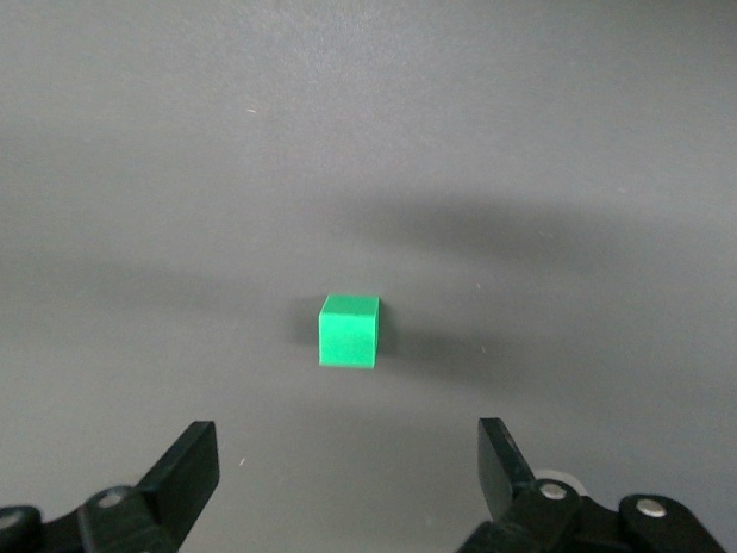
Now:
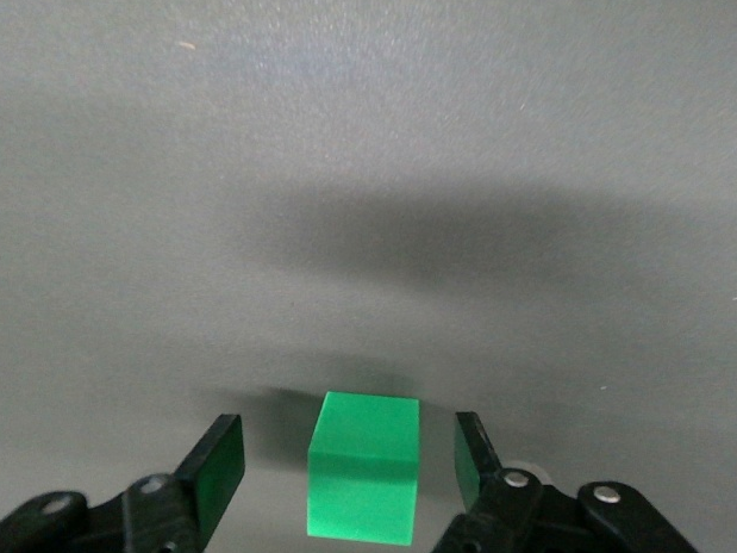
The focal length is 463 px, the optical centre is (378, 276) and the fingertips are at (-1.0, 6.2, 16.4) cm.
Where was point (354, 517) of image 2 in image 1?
[345, 350]
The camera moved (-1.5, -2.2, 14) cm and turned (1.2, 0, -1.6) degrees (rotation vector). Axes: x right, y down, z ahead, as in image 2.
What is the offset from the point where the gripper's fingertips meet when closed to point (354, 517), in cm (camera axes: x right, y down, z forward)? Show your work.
Same point in image 1: (345, 350)
Lens distortion: small
With the camera's turn undone = (345, 350) rotated by (-1.2, 0, 1.6) degrees = (343, 359)
Parallax in y = 359 - 517 = -158 px
Pixels from centre = 359 - 276 = 83 px
Depth = (focal length * move down - pixels from centre * move ahead) / parallax = (463 * (-2.2) - 83 * 14) / (-158) = (-1018.6 - 1162) / (-158) = -2180.6 / (-158) = 13.8 cm
Right of the camera = (x - centre x) * depth / focal length = (354 - 378) * 13.8 / 463 = -0.7 cm
Down from the camera = (y - centre y) * depth / focal length = (517 - 276) * 13.8 / 463 = 7.2 cm
Offset = (right, down, depth) - fingertips = (-0.7, 7.2, 13.8) - (-1.0, 6.2, 16.4) = (0.3, 1.0, -2.6) cm
Would the fingertips close on that exact spot? maybe
